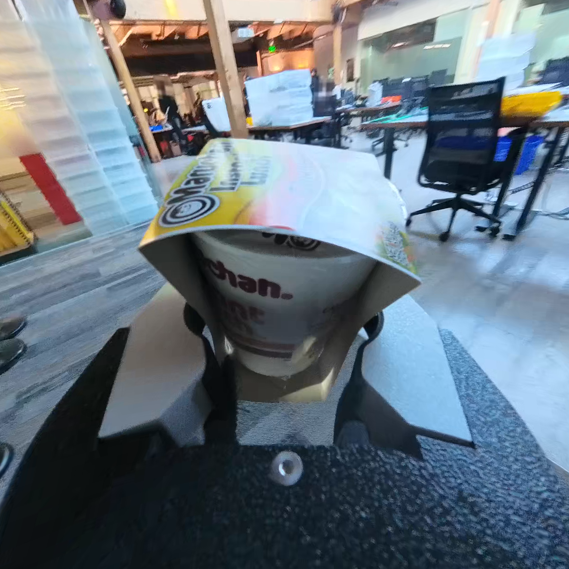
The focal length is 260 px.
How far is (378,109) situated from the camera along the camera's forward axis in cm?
410.5

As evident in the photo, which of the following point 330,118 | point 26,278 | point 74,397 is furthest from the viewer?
point 330,118

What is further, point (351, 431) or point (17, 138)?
point (17, 138)

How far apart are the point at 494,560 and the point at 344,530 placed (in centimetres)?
2.2

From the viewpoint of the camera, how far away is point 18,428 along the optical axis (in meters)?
1.21

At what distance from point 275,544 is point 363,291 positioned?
0.247 ft

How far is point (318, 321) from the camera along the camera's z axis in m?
0.10

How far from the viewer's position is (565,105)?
173.3 centimetres

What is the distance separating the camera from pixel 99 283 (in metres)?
2.20

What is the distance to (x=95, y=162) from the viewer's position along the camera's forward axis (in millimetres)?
2892

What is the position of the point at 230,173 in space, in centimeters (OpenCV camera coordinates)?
(-1.8, -3.6, 8.6)

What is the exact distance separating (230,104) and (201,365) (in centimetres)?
418.4

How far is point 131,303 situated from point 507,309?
2380 mm

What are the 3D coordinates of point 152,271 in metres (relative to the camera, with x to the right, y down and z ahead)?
(-1.154, -0.118, 2.275)

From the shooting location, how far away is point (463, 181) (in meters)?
1.88

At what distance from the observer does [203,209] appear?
2.78 inches

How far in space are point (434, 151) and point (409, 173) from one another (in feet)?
5.94

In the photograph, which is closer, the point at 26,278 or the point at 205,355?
the point at 205,355

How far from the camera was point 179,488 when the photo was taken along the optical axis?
46 millimetres

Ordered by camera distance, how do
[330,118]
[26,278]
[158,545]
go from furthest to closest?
[330,118]
[26,278]
[158,545]

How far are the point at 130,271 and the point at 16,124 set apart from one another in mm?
1867

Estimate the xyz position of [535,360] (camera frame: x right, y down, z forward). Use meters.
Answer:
(1.102, 0.335, 1.146)
